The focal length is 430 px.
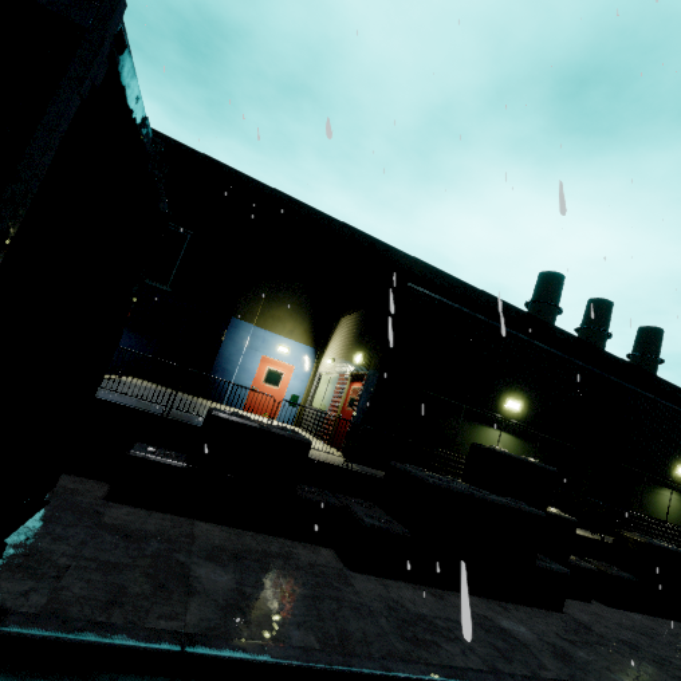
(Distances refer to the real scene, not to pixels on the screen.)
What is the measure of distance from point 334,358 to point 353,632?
40.1ft

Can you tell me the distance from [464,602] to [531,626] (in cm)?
771

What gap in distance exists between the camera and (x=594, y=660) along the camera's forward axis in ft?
21.0

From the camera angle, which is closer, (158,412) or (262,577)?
(262,577)

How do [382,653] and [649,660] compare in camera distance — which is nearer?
[382,653]

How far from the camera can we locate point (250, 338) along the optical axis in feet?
61.1

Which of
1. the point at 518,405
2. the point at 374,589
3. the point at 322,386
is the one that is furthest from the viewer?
the point at 322,386

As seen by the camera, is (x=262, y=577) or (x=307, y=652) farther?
(x=262, y=577)

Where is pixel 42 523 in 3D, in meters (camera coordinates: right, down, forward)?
(-3.75, 2.34, 5.72)

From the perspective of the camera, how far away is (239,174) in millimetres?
18287

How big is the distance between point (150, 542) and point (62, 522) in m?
1.13

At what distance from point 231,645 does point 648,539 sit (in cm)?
1180

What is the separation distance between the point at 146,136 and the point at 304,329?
16.5 metres

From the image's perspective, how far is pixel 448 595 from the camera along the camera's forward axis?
24.3 ft

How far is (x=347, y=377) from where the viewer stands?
1466 cm

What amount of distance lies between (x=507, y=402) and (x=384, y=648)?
907cm

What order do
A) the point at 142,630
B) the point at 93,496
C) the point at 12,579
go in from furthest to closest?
the point at 93,496 > the point at 12,579 > the point at 142,630

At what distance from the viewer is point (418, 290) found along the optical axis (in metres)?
11.9

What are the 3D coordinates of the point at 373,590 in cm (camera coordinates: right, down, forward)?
(55, 398, 666)

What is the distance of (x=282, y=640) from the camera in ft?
14.9

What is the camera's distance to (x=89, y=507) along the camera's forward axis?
22.0ft

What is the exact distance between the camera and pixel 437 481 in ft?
25.9

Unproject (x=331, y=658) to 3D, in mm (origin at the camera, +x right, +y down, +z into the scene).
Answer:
(-71, 3338, 4408)
